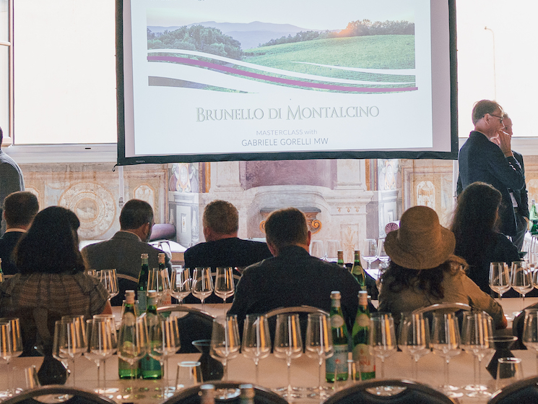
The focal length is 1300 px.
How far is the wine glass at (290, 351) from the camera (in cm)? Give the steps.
Edges: (290, 313), (290, 402)
True span: about 28.7 cm
Span in the image = 402 - 313 = 89 px
Distance = focal length * true span / span in the image = 1300 * 28.7 / 89 = 419.2 cm
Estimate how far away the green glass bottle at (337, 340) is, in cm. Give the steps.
Edges: (337, 291), (333, 388)
True span: about 33.3 cm
Span in the image = sqrt((337 - 333)^2 + (388 - 291)^2) = 97 px
Distance = focal length * true span / span in the image = 1300 * 33.3 / 97 = 446.3 cm
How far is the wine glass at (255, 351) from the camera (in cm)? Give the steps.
Edges: (256, 314), (256, 383)
True span: about 22.7 cm
Span in the image = 383 - 314 = 69 px
Distance = focal length * true span / span in the image = 1300 * 22.7 / 69 = 427.7 cm
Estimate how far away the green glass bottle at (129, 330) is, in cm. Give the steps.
Edges: (131, 290), (130, 380)
True span: about 32.6 cm
Span in the image = sqrt((131 - 130)^2 + (380 - 290)^2) = 90 px
Distance = focal length * true span / span in the image = 1300 * 32.6 / 90 = 470.9 cm
